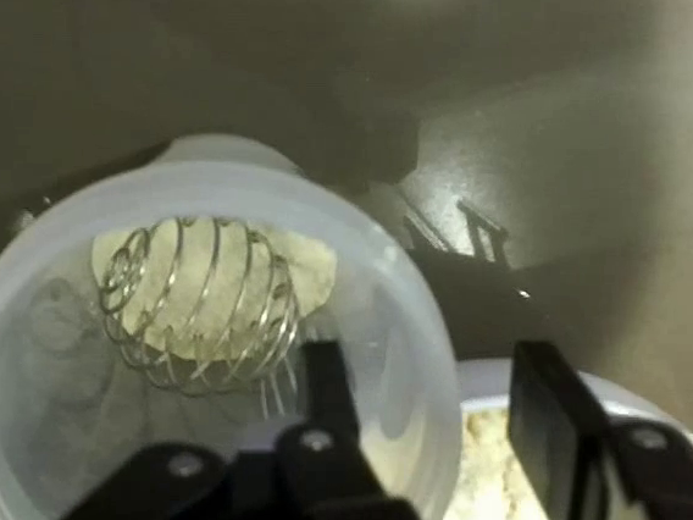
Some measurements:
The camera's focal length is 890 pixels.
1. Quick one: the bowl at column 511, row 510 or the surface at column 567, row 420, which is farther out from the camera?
The bowl at column 511, row 510
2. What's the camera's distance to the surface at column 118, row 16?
10 inches
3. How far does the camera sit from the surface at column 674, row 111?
11 inches
